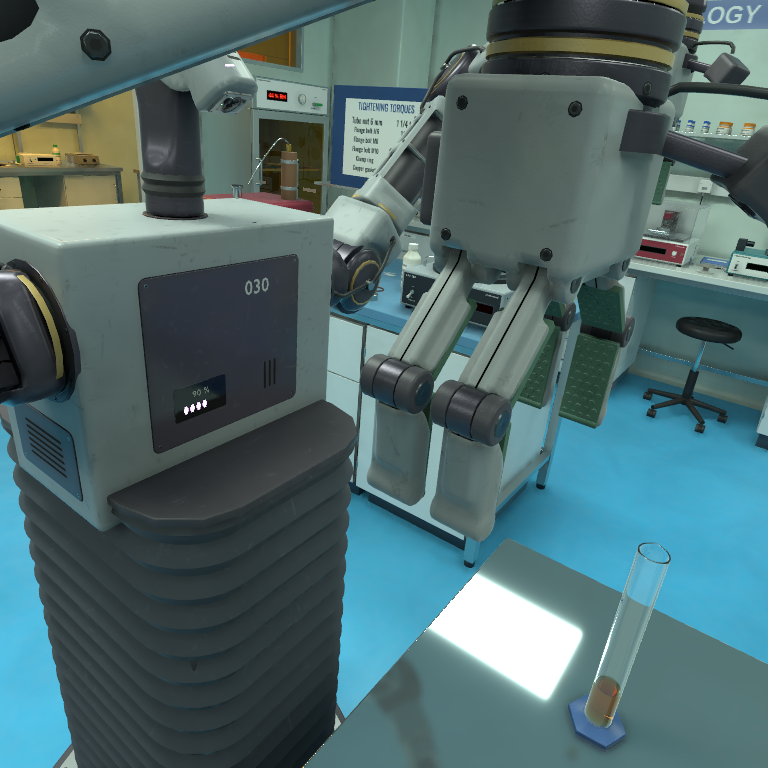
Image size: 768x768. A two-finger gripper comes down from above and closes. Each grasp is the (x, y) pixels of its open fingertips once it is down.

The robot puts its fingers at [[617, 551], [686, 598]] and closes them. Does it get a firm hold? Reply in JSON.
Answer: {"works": true}

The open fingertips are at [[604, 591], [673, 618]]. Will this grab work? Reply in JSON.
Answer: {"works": false, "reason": "misses"}

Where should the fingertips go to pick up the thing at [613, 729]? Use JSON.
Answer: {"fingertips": [[618, 566], [673, 590]]}

